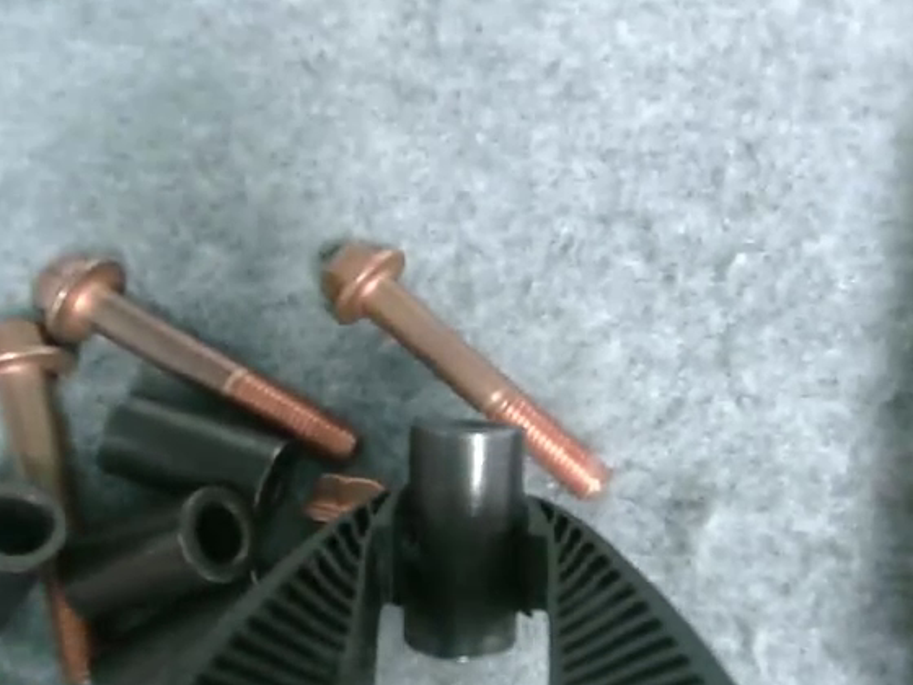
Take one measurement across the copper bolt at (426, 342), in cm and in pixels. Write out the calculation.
True span ≈ 7.2 cm
Opposite edges: (336, 252), (580, 496)
Apparent span = sqrt((580 - 336)^2 + (496 - 252)^2) = 345 px
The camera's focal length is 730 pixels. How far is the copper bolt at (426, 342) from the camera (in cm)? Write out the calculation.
Depth = focal length * true span / apparent span = 730 * 7.2 / 345 = 15.2 cm
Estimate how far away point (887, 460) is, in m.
0.16
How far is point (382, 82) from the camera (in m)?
0.18
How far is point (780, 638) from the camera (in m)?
0.15
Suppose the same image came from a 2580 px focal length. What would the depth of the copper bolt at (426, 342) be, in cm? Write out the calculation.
Depth = focal length * true span / apparent span = 2580 * 7.2 / 345 = 53.8 cm
